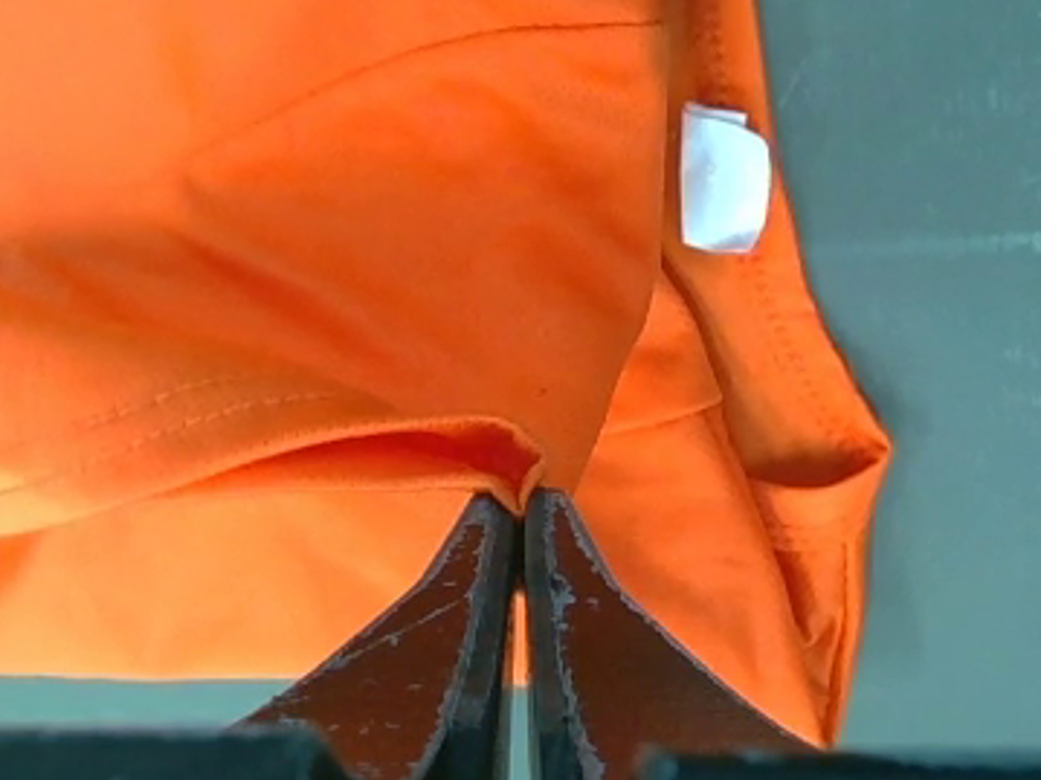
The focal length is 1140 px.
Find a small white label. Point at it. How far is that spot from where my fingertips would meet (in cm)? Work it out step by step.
Where the fingertips would meet: at (522, 512), depth ≈ 14.9 cm
Small white label: at (720, 152), depth ≈ 21.2 cm
Forward = object depth - fingertip depth = 21.2 - 14.9 = 6.3 cm
Right of the fingertips ≈ 3.5 cm
Down from the fingertips ≈ -5.8 cm
Total distance = sqrt(forward^2 + right^2 + down^2) = sqrt(6.3^2 + 3.5^2 + (-5.8)^2) = 9.3 cm
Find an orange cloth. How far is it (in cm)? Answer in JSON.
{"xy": [149, 131], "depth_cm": 23.7}
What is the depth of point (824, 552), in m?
0.230
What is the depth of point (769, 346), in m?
0.226
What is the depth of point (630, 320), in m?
0.197
